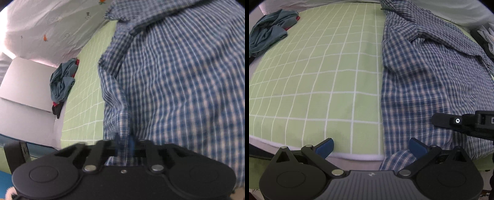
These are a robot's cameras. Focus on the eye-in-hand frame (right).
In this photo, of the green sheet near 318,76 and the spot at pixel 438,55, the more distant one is the spot at pixel 438,55.
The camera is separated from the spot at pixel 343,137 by 16.9 cm.
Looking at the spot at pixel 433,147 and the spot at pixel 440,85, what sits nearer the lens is the spot at pixel 433,147.
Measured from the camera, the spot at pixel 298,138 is 16.2 cm away.
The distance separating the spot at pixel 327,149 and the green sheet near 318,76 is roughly 15.4 cm.
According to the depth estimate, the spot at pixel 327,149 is 11.8 cm from the camera.
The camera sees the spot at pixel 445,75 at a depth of 21.9 cm.
